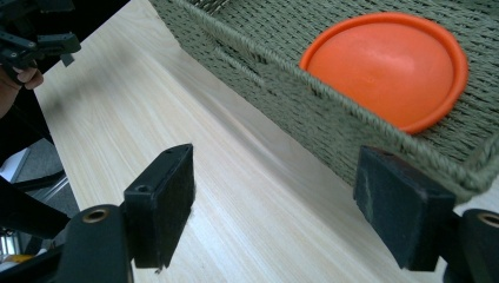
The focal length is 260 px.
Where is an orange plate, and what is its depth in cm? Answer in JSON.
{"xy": [387, 57], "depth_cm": 25.7}
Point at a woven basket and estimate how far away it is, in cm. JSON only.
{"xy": [212, 21], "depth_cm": 21.0}
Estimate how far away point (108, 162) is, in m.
0.347
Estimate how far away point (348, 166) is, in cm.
20.5
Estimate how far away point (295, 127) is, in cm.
24.0
